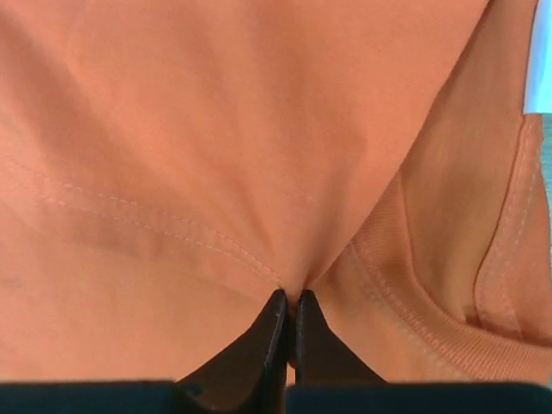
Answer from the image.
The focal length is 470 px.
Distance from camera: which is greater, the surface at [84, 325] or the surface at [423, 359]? The surface at [84, 325]
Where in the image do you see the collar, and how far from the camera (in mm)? [466, 332], 148 millimetres
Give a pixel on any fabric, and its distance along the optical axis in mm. [226, 106], 151 millimetres
